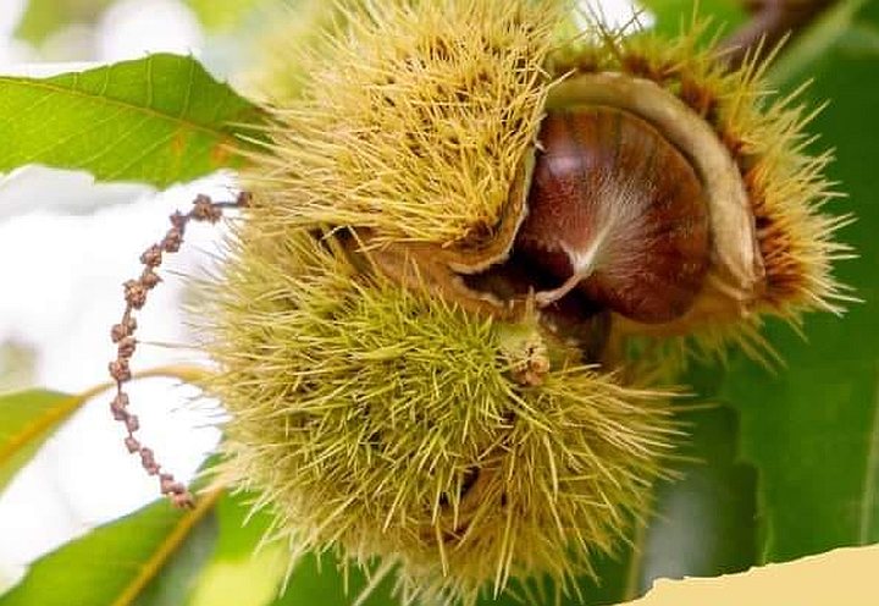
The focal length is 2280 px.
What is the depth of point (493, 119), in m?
0.265
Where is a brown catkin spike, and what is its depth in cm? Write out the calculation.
Location: (130, 329)
Edge pixels: (161, 492), (176, 211)
Apparent span = √((176 - 161)² + (492 - 211)²) = 281 px
Actual span ≈ 3.5 cm
Distance from the camera = focal length × actual span / apparent span = 2280 × 3.5 / 281 = 28.4 cm
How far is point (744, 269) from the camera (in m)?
0.272
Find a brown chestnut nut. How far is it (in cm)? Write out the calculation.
Location: (615, 214)
Edge pixels: (557, 111), (674, 317)
Apparent span = √((674 - 557)² + (317 - 111)²) = 237 px
Actual span ≈ 2.8 cm
Distance from the camera = focal length × actual span / apparent span = 2280 × 2.8 / 237 = 26.9 cm
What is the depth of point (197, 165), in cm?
29.7
